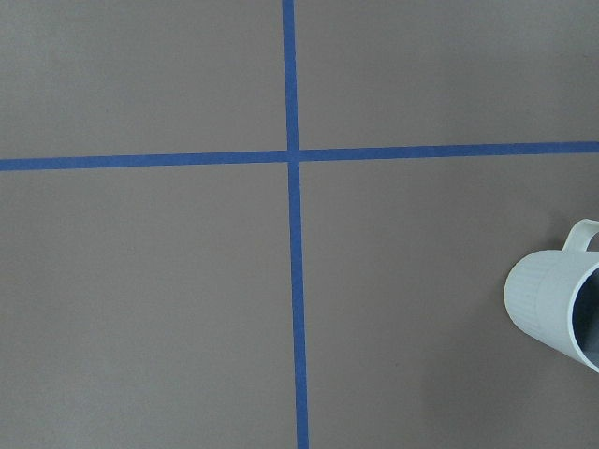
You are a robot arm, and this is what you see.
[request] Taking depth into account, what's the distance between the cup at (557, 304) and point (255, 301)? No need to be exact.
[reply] 0.23 metres
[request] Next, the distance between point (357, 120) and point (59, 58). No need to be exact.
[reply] 0.26 metres
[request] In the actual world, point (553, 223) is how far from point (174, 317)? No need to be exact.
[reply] 0.34 metres
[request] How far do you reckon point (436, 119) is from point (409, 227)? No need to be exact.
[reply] 0.10 metres
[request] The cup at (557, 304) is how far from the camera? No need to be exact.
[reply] 0.30 metres
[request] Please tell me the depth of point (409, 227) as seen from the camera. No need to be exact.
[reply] 0.37 metres
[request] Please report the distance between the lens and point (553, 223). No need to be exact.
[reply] 0.38 metres
